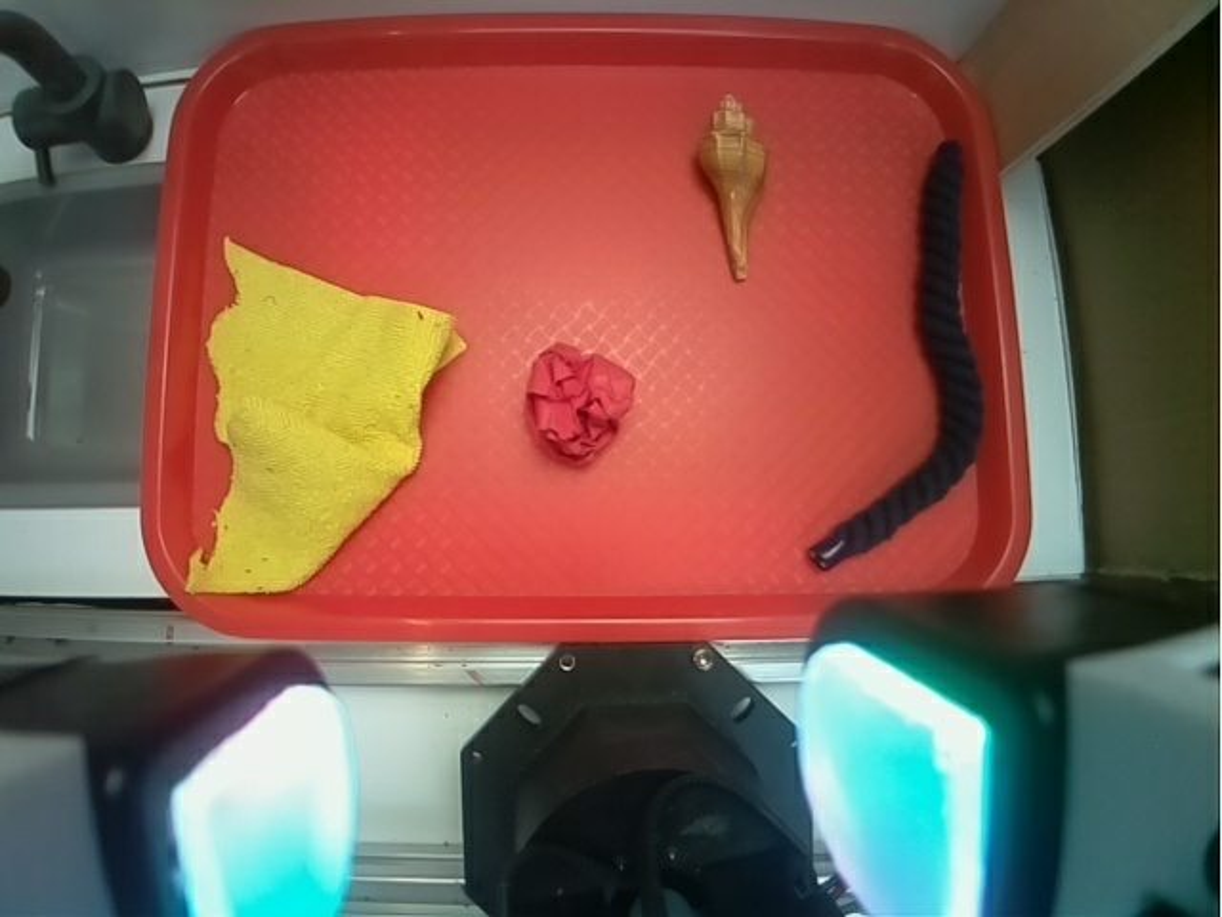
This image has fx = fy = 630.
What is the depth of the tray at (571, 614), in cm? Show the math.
Actual size ≈ 40.8 cm
Opposite edges: (151, 328), (1014, 328)
Apparent size = 1014 - 151 = 863 px
Distance = focal length · actual size / apparent size = 630 · 40.8 / 863 = 29.8 cm
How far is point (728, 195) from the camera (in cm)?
29.1
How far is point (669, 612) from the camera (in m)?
0.280
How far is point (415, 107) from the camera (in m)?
0.309
